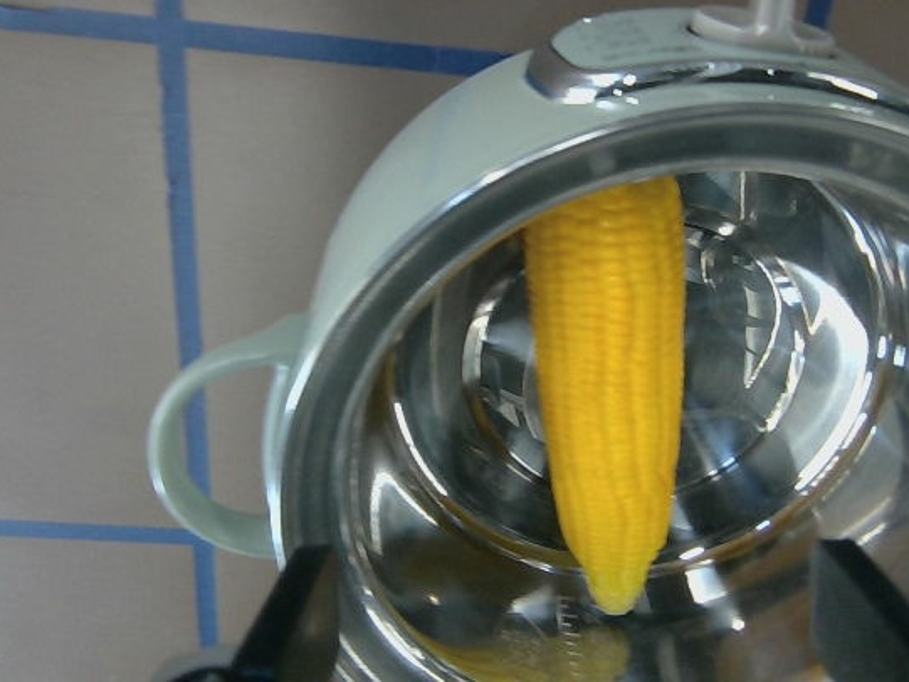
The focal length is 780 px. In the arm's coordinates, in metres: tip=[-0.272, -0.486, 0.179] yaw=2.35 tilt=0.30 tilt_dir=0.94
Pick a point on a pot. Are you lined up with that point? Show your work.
Pot: pixel (862, 320)
Going straight down, the gripper lands at: (531, 347)
Gap right in the image ~ 0.118 m
Gap up in the image ~ -0.004 m
Image right, in the arm's axes = (cos(yaw), sin(yaw)) = (cos(2.35), sin(2.35)) = (-0.703, 0.711)
Image up, in the arm's axes = (-sin(yaw), cos(yaw)) = (-0.711, -0.703)
Move = gap right * image right + gap up * image up = 0.118 * (-0.703, 0.711) + (-0.004) * (-0.711, -0.703) = (-0.080, 0.087) m
Goal = tip + move = (-0.272, -0.486) + (-0.080, 0.087) = (-0.352, -0.399) m
Length of the move = sqrt((-0.080)**2 + 0.087**2) = 0.118 m
Lined up (within 0.02 m)? 0.118 >= 0.02, so no
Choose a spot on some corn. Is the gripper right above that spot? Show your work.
Corn: pixel (605, 254)
Going straight down, the gripper lands at: (531, 347)
Gap right in the image ~ 0.020 m
Gap up in the image ~ 0.035 m
Image right, in the arm's axes = (cos(yaw), sin(yaw)) = (cos(2.35), sin(2.35)) = (-0.703, 0.711)
Image up, in the arm's axes = (-sin(yaw), cos(yaw)) = (-0.711, -0.703)
Move = gap right * image right + gap up * image up = 0.020 * (-0.703, 0.711) + 0.035 * (-0.711, -0.703) = (-0.039, -0.010) m
Goal = tip + move = (-0.272, -0.486) + (-0.039, -0.010) = (-0.311, -0.496) m
Length of the move = sqrt((-0.039)**2 + (-0.010)**2) = 0.040 m
Lined up (within 0.02 m)? 0.040 >= 0.02, so no
